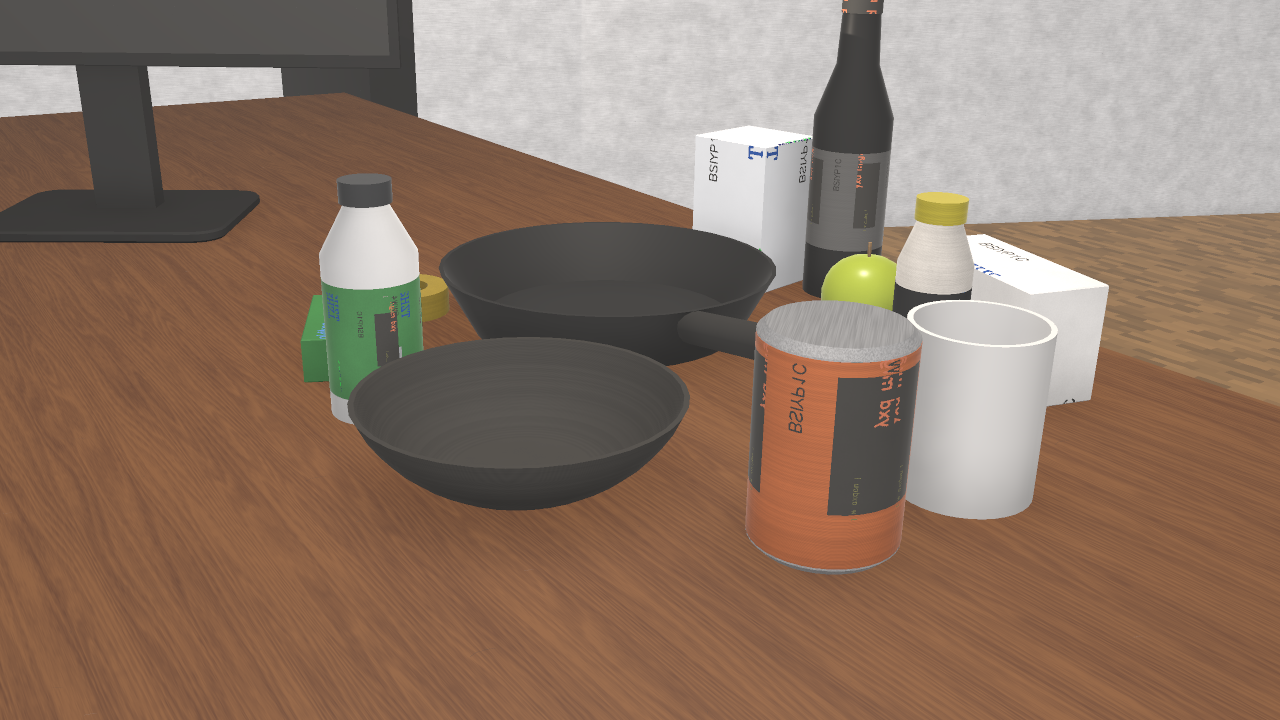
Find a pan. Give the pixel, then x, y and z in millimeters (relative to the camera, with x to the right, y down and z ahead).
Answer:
(613, 286), at (-21, -58, 934)

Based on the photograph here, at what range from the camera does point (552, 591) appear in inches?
20.60

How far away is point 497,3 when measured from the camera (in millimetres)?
3467

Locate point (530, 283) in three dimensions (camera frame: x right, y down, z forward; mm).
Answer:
(-86, -60, 928)

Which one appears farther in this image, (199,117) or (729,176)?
(199,117)

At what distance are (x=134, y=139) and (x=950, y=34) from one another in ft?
10.37

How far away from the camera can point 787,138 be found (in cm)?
92.6

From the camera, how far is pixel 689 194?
379.1cm

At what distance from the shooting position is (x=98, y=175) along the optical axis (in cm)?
111.0

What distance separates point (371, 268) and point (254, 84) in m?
3.01

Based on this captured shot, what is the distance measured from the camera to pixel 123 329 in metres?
0.83

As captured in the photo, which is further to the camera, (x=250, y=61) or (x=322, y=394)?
(x=250, y=61)

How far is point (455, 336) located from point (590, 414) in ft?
0.64

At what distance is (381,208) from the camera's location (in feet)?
2.17

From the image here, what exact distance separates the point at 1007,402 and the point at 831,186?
1.180 feet

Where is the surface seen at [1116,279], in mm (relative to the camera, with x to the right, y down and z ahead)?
(1383, -234, 3439)

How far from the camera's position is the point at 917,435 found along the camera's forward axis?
0.59 m

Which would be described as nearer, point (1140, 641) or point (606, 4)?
point (1140, 641)

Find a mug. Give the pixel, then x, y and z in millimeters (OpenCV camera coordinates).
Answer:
[979,407], at (164, 23, 571)
